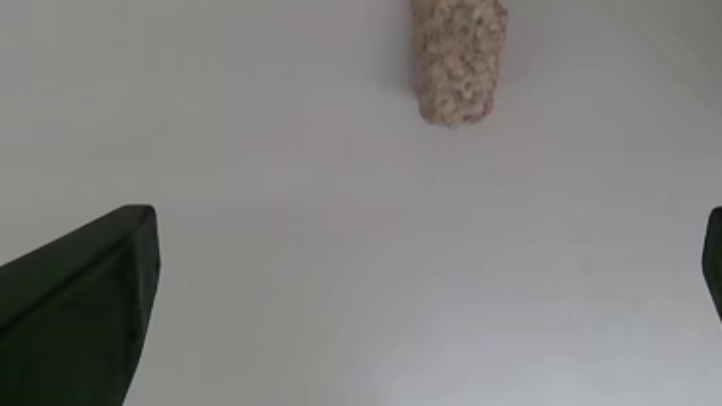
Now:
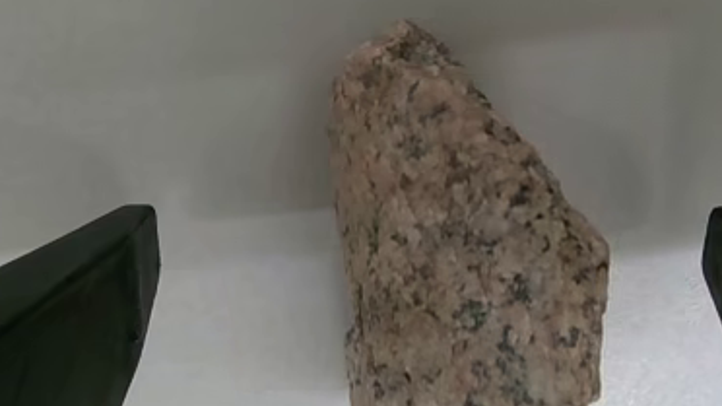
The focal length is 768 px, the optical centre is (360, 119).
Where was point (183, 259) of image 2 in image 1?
[353, 36]
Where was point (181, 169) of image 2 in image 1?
[356, 1]
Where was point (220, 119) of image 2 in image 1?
out of view
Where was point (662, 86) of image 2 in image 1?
out of view
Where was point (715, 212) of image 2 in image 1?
on the gripper
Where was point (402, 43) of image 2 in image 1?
out of view
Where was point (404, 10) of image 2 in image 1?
out of view
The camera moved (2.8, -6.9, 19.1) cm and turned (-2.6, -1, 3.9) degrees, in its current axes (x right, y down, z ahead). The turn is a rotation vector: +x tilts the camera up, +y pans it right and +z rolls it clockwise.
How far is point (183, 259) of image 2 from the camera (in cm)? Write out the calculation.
Match in image 1: (353, 36)
Lens distortion: small
Without the rotation = (353, 36) rotated by (2.6, 1, -3.9) degrees = (360, 1)
Shift in y = 1 - 259 = -258 px
Pixels from centre = 1 - 119 = -118 px
Depth = (focal length * move down - pixels from centre * move ahead) / shift = (768 * (-6.9) - (-118) * 19.1) / (-258) = (-5299.2 - (-2253.8)) / (-258) = -3045.4 / (-258) = 11.8 cm
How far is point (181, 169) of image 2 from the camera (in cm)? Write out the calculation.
Match in image 1: (356, 1)
Lens distortion: small
Without the rotation = (356, 1) rotated by (2.6, 1, -3.9) degrees = (360, -35)
Shift in y = -35 - 169 = -204 px
Pixels from centre = -35 - 119 = -154 px
Depth = (focal length * move down - pixels from centre * move ahead) / shift = (768 * (-6.9) - (-154) * 19.1) / (-204) = (-5299.2 - (-2941.4)) / (-204) = -2357.8 / (-204) = 11.6 cm
